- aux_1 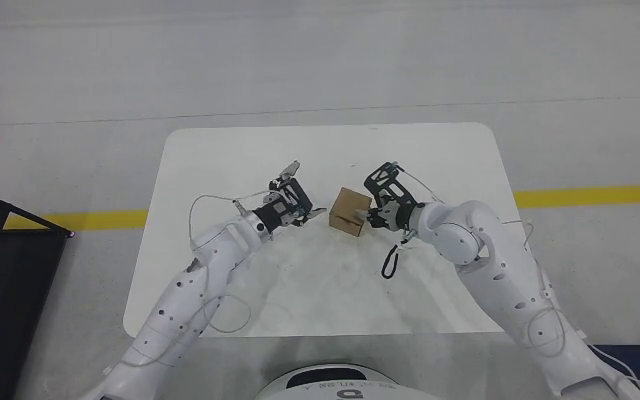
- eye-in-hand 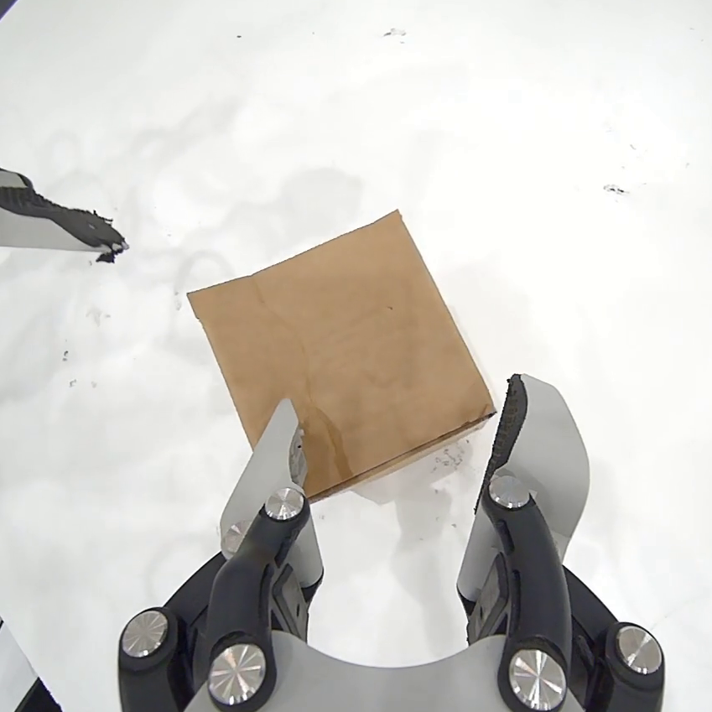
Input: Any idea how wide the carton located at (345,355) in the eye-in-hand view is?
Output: 74 mm
